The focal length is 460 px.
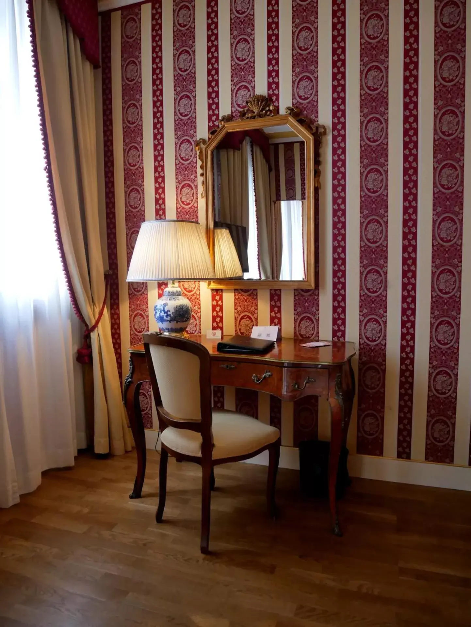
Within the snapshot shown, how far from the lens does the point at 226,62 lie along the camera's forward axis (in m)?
2.66

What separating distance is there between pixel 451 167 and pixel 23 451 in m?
2.66

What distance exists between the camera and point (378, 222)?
246cm

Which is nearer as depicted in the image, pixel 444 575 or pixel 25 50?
pixel 444 575

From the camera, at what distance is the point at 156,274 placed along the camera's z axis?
239 centimetres

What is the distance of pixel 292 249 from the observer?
257 centimetres

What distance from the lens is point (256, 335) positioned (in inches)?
101

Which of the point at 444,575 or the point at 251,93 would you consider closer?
the point at 444,575

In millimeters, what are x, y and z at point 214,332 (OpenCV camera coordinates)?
(-123, 113, 2676)

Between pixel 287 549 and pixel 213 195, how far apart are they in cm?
190

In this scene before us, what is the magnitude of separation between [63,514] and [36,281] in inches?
48.5

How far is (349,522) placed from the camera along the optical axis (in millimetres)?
2137

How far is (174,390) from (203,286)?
1032 mm

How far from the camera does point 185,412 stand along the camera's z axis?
6.31 ft

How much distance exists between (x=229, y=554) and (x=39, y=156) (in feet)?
7.45

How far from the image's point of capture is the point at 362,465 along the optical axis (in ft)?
8.50

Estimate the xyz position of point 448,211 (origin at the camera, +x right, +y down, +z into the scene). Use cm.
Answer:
(109, -52, 234)

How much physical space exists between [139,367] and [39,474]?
2.66ft

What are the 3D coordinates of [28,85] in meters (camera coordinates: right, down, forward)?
(-1.12, -1.24, 2.48)

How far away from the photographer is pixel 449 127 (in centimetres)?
230
